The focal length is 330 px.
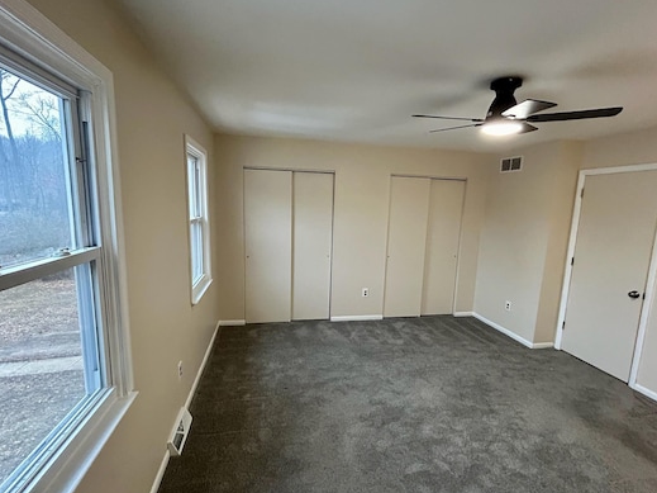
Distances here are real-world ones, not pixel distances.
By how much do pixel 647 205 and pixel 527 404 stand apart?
209cm

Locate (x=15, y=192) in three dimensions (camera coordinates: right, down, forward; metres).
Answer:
(-0.87, -0.15, 0.94)

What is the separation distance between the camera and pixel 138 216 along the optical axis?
5.23 feet

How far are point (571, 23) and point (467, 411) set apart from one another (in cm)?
252

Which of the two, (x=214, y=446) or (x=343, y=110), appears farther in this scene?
(x=343, y=110)

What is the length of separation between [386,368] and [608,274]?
2406 millimetres

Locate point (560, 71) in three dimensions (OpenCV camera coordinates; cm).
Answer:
(130, -97, 184)

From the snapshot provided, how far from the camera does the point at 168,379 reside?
2027 mm

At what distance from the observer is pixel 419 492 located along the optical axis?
5.90ft

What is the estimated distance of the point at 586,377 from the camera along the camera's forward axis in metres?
3.13

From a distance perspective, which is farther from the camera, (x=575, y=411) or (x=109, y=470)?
(x=575, y=411)

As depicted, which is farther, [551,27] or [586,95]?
[586,95]

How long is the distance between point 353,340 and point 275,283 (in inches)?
49.3

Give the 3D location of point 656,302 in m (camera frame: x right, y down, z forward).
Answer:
(2.88, 0.49, 2.81)

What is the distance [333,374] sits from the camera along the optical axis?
3.06 meters

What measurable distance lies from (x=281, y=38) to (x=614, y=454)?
10.6ft

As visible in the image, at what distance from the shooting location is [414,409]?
2.55m

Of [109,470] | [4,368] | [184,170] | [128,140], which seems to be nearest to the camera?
[4,368]

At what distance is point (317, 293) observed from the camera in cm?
443

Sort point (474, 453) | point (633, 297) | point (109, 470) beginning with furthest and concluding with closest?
1. point (633, 297)
2. point (474, 453)
3. point (109, 470)

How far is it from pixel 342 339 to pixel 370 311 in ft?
2.78

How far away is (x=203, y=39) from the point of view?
165 centimetres

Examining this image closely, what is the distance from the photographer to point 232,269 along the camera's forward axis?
4.16 m
